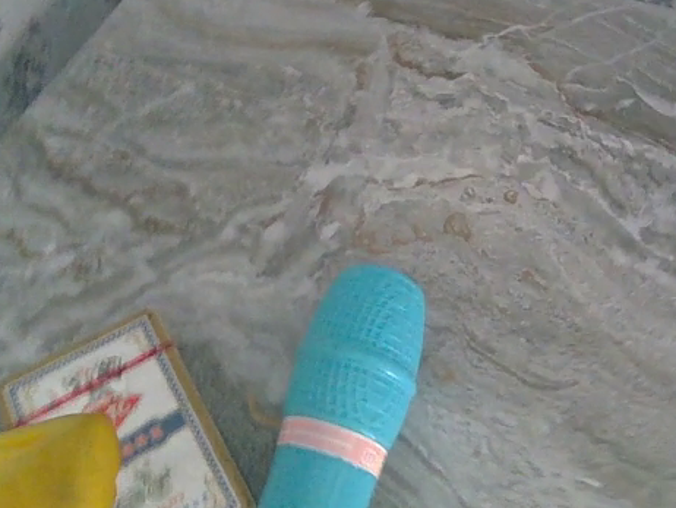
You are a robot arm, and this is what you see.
the teal stick seen at (x=347, y=431) depth (from camera) ... 18.6 cm
the card box seen at (x=139, y=431) z distance from camera ... 20.9 cm
lens-to-point at (x=177, y=141) distance ... 30.6 cm
depth to the point at (x=262, y=30) ... 35.3 cm
closer: the point at (x=65, y=107) or the point at (x=449, y=407) ... The point at (x=449, y=407)
the point at (x=98, y=296) observed depth ... 25.8 cm
